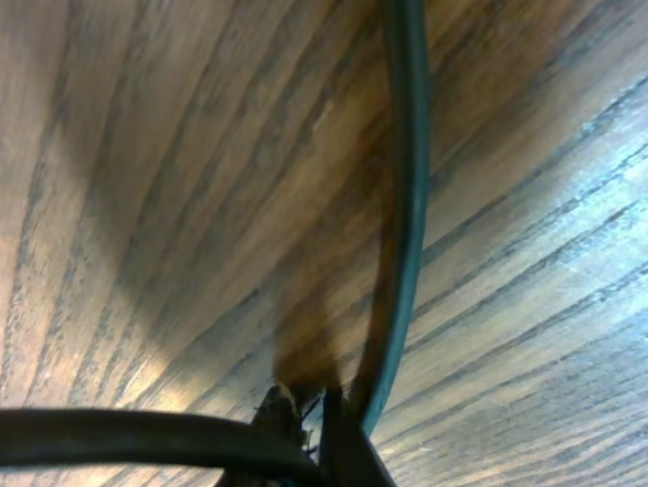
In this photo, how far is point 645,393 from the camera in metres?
0.081

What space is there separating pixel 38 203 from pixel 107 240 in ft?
0.039

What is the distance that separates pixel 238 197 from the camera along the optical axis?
70 millimetres

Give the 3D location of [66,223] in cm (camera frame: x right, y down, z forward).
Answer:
(-4.1, -0.3, 7.9)

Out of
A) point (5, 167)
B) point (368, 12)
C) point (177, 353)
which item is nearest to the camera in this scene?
point (368, 12)

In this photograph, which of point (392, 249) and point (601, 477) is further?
point (601, 477)

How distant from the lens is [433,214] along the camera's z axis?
6.6 cm

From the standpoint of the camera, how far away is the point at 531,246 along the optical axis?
6.7cm

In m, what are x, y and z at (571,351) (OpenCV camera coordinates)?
(0.039, 0.017, 0.078)

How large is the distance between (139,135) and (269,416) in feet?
0.166

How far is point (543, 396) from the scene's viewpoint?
85mm

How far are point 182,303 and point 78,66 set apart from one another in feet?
0.136

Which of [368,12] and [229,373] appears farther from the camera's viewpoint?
[229,373]

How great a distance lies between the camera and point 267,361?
92 millimetres

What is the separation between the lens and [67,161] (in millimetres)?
71

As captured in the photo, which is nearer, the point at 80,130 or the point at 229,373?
the point at 80,130

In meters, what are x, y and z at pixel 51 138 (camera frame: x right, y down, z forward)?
(-0.039, -0.015, 0.069)

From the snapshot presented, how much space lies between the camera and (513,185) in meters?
0.062

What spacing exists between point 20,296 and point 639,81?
103mm

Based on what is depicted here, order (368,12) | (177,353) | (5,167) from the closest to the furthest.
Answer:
(368,12) → (5,167) → (177,353)

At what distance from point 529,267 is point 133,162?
57 millimetres

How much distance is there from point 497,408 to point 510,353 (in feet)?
0.049

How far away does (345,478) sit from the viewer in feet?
0.201
